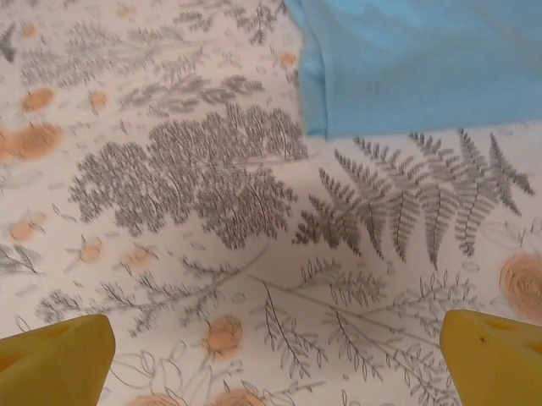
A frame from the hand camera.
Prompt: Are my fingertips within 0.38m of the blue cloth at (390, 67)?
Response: yes

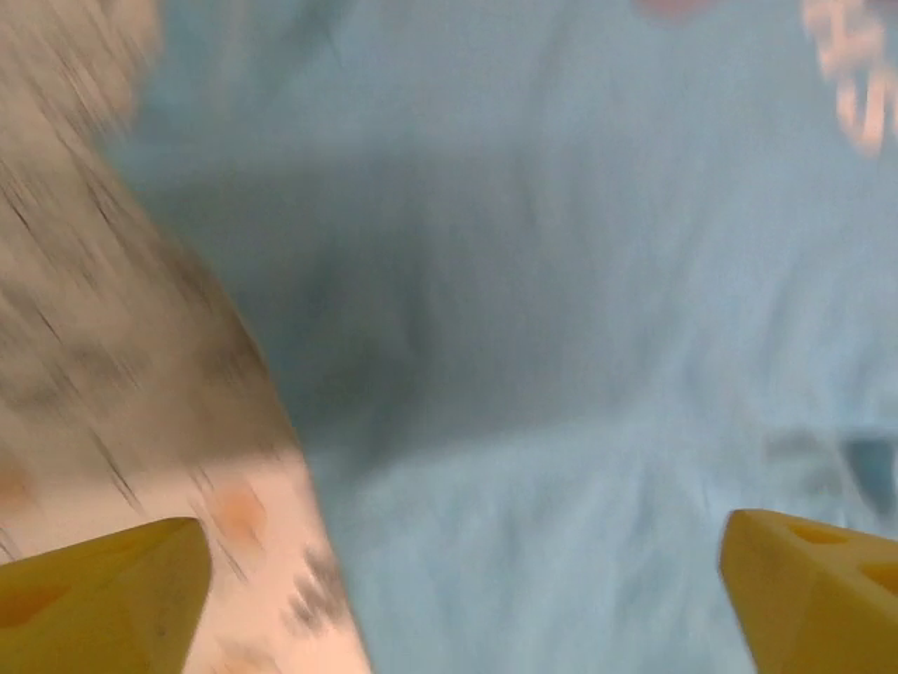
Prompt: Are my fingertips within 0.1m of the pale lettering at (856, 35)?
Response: no

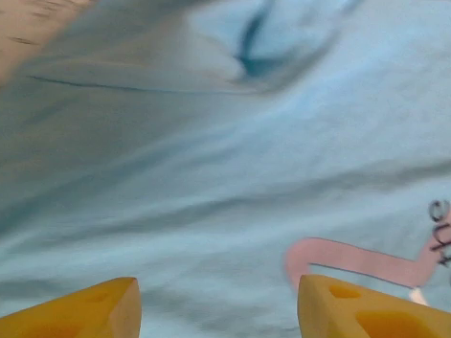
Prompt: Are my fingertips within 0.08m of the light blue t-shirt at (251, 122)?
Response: no

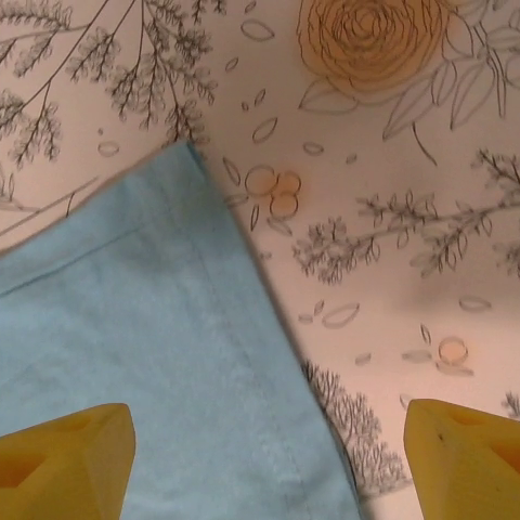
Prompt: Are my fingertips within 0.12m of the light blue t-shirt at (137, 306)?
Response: yes

